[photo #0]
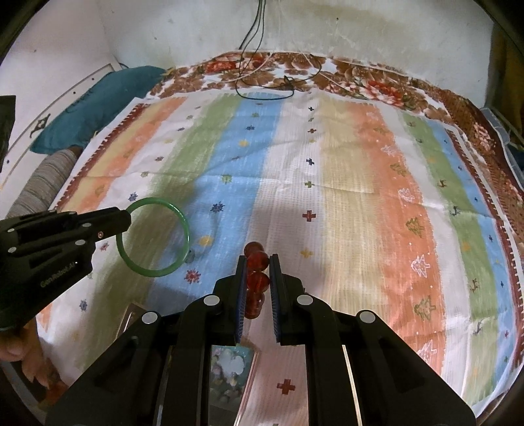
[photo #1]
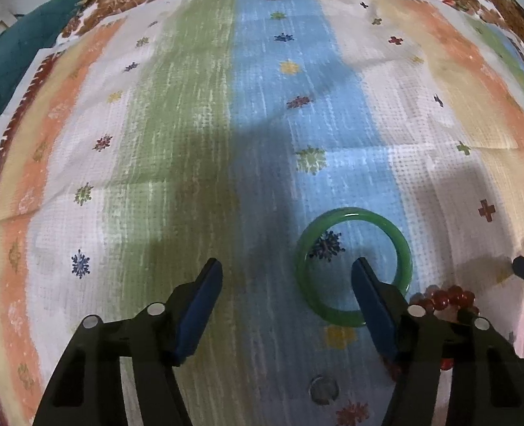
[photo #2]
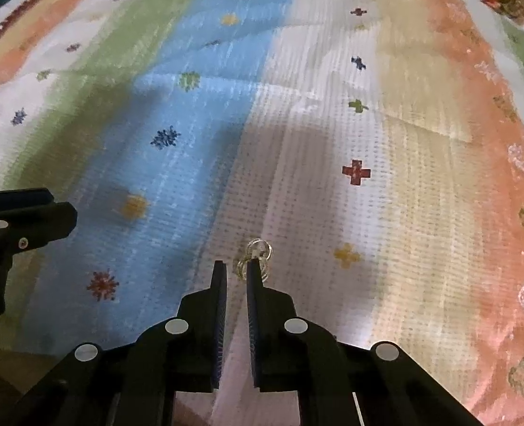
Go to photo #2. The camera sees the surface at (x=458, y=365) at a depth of 0.146 m.
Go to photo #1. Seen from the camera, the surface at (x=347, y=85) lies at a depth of 0.185 m.
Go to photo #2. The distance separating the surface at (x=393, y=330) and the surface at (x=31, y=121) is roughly 0.356 m.
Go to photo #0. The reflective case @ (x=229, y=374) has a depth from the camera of 0.173 m.
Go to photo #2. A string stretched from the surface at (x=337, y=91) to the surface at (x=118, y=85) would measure 0.198 m.
